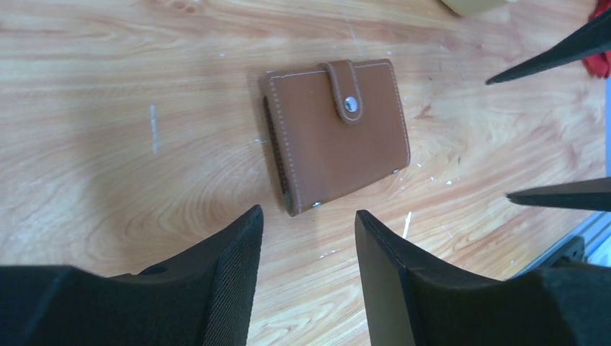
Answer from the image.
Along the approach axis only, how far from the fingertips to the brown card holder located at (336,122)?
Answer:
6.6 centimeters
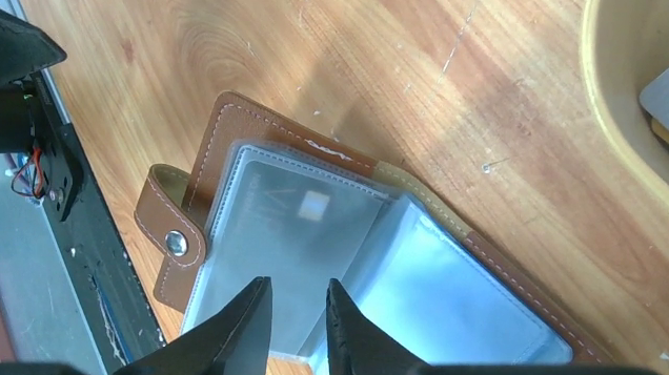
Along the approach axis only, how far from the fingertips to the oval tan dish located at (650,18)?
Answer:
2.2 centimeters
